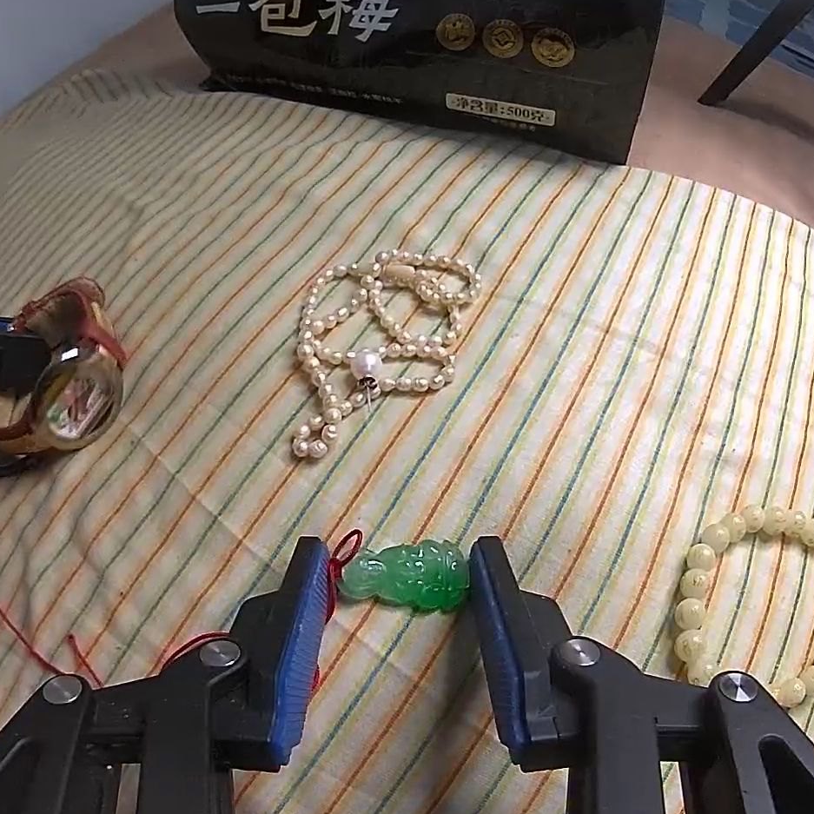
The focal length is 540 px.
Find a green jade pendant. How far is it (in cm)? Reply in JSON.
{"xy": [421, 575], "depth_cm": 12.0}
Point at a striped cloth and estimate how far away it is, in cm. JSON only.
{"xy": [672, 356], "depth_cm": 14.7}
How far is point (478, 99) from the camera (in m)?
0.192
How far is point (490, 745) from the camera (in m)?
0.101
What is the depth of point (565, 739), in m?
0.062
